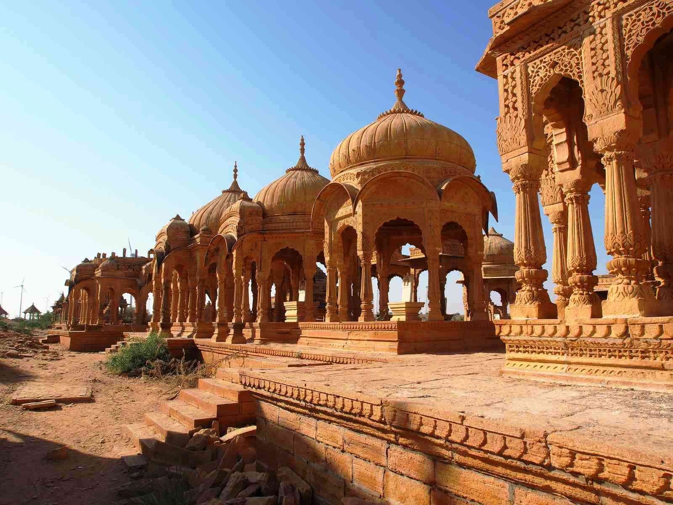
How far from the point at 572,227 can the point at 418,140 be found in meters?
7.64

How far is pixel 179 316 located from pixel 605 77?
2110 cm

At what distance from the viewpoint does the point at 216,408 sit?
17.8 ft

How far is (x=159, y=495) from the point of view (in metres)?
4.12

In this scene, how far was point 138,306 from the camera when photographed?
99.8 ft

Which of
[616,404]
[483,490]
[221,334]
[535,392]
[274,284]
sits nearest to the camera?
[483,490]

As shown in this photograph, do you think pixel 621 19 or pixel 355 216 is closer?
pixel 621 19

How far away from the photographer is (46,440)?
23.4 ft

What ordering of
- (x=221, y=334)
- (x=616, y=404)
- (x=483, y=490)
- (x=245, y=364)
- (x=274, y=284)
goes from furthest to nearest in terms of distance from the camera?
1. (x=274, y=284)
2. (x=221, y=334)
3. (x=245, y=364)
4. (x=616, y=404)
5. (x=483, y=490)

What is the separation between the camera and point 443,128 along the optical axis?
1363 cm

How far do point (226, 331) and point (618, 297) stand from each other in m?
13.7

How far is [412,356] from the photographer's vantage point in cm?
912

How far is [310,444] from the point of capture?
421 centimetres

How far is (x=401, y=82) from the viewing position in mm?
15117

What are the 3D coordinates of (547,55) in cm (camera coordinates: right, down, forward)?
(239, -223, 560)

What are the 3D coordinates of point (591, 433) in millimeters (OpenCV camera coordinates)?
(1260, 896, 2443)

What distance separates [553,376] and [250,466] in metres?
2.98

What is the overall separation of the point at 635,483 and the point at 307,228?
15.6 meters

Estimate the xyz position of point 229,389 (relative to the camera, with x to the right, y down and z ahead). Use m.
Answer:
(-1.26, 1.60, 5.80)

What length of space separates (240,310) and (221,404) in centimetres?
1266

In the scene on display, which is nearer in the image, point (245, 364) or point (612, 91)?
point (612, 91)

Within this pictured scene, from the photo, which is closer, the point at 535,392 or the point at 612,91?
the point at 535,392

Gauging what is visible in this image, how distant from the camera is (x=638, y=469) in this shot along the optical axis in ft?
6.87
